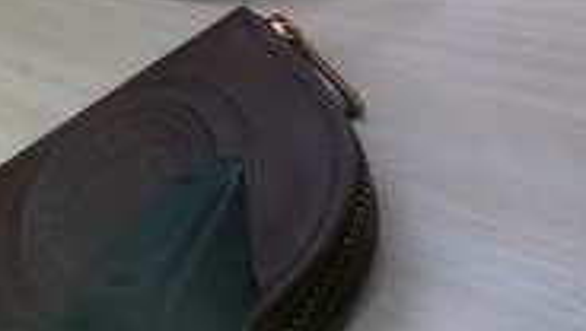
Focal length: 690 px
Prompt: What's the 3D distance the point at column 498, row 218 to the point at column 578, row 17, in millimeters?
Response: 67

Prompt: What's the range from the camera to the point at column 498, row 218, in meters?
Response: 0.161

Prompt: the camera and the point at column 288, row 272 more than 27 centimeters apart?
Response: nope

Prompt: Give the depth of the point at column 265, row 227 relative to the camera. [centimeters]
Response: 14.5

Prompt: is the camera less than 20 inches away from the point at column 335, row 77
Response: yep

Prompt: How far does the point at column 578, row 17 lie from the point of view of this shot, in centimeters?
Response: 18.5

